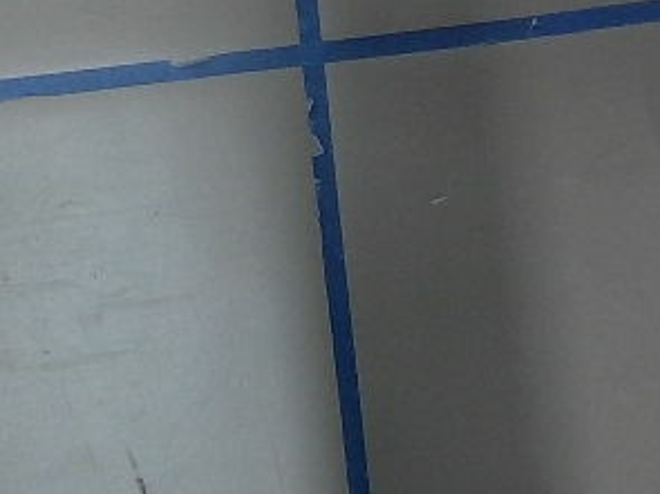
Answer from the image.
(1) 20 centimetres — is the point at 3,148 closer than that to the camera?
Solution: no
(2) How far is the point at 602,117 from where the picture was taken (cm)? Roughly is fine.
Solution: 48
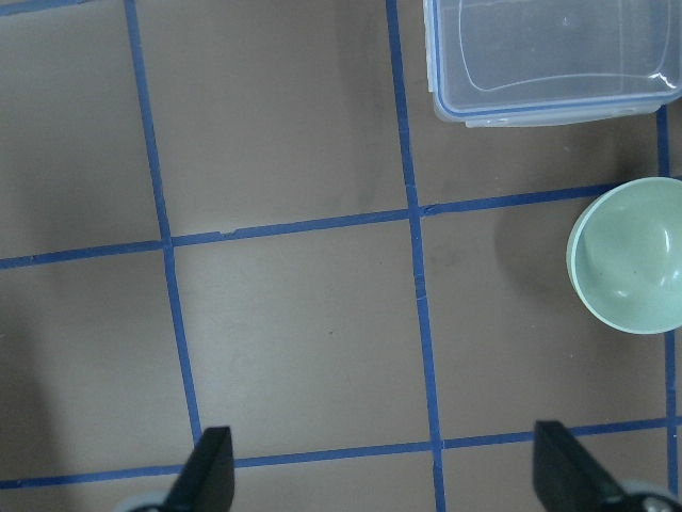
(3) 80 centimetres — is the point at 373,476 closer than that to the camera?
Solution: yes
(4) How far is the point at 41,494 from where the picture was taken (cm)? Roughly is fine.
Solution: 53
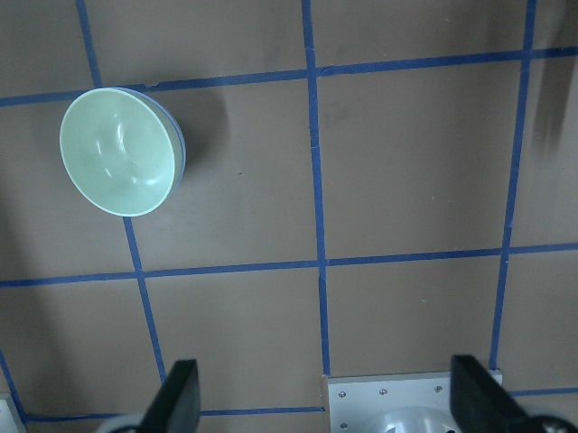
(5) 90 centimetres — is the point at 62,354 closer than that to the camera?
Solution: yes
(6) How far is the point at 526,179 from where the picture was taken (cm)? Roughly is fine.
Solution: 50
